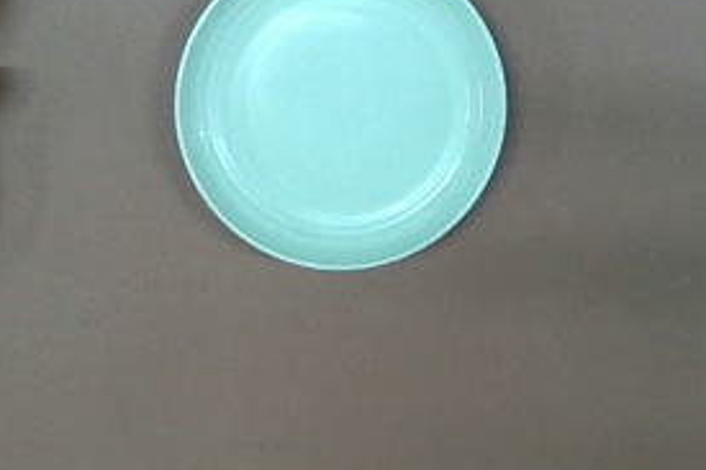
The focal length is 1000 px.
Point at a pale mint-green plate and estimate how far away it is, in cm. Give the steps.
Location: (340, 104)
Endpoints: (175, 105), (504, 105)
Apparent size = 504 − 175 = 329 px
Physical size ≈ 19.8 cm
Distance from the camera = focal length × physical size ÷ apparent size = 1000 × 19.8 ÷ 329 = 60.2 cm
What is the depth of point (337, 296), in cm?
64.8
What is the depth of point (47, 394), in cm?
66.8
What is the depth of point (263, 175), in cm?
62.5
